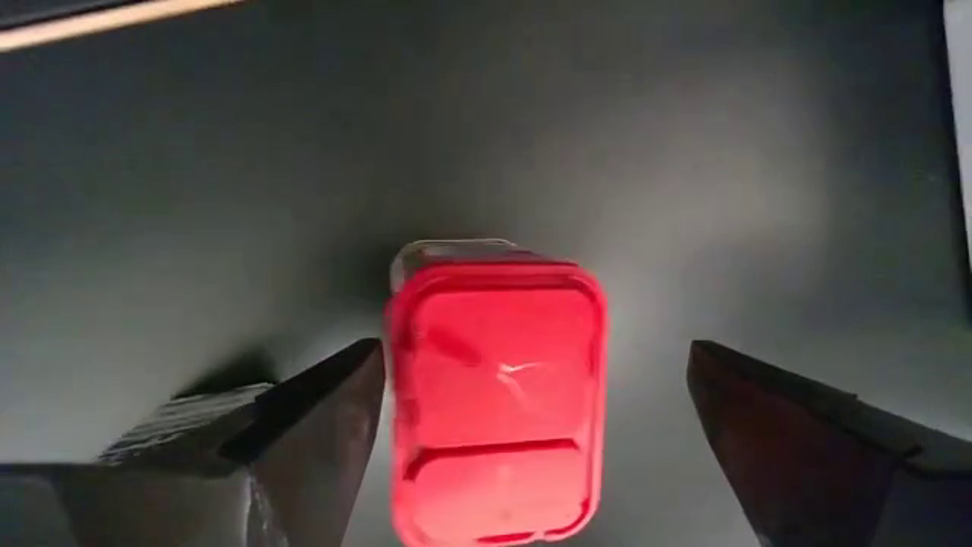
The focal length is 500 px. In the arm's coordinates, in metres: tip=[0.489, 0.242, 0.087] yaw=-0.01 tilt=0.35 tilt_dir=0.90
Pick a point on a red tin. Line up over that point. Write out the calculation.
Red tin: pixel (497, 398)
Where the gripper would land: (534, 354)
Error right in the image ≈ -0.009 m
Error up in the image ≈ -0.010 m
Image right, in the arm's axes = (cos(yaw), sin(yaw)) = (cos(-0.01), sin(-0.01)) = (1.000, -0.010)
Image up, in the arm's axes = (-sin(yaw), cos(yaw)) = (0.010, 1.000)
Move = error right · image right + error up · image up = -0.009 · (1.000, -0.010) + (-0.010) · (0.010, 1.000) = (-0.009, -0.010) m
New position = tip + move = (0.489, 0.242) + (-0.009, -0.010) = (0.480, 0.232) m
Length of the move = √((-0.009)² + (-0.010)²) = 0.013 m
Lined up already (within 0.02 m)? 0.013 < 0.02, so yes
